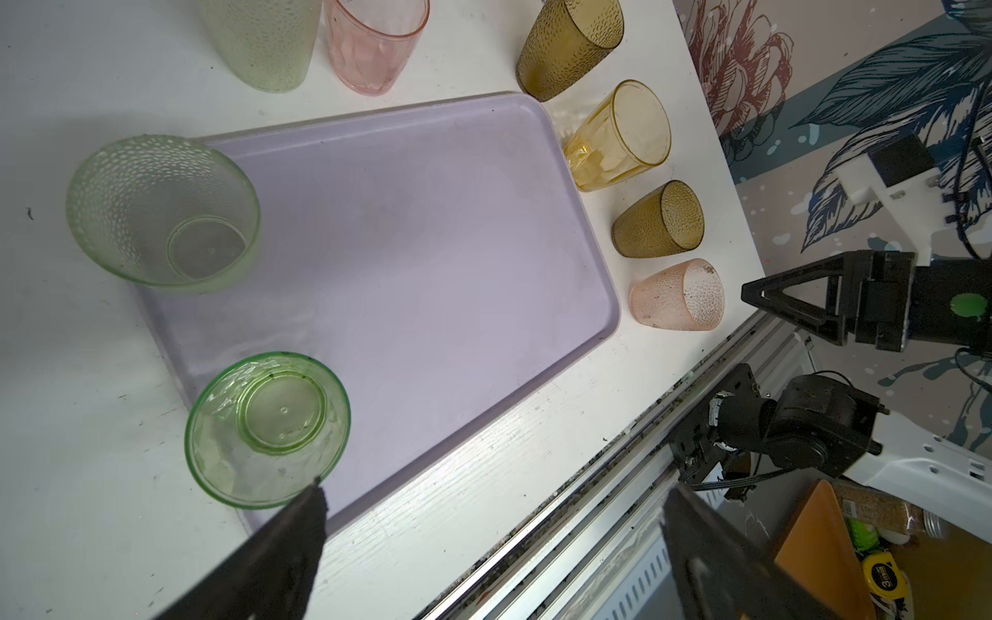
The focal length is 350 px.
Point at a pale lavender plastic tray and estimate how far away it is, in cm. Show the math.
Position in the image: (429, 274)
Edge pixels: (184, 398), (554, 134)
Span in the image = sqrt((554 - 184)**2 + (398 - 134)**2) = 455 px
Physical span ~ 39.4 cm
Depth = focal length * physical span / span in the image = 350 * 39.4 / 455 = 30.3 cm
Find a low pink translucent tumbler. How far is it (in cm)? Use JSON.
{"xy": [356, 35], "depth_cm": 24.5}
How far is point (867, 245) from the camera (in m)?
0.522
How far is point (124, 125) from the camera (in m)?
0.231
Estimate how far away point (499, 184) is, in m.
0.360
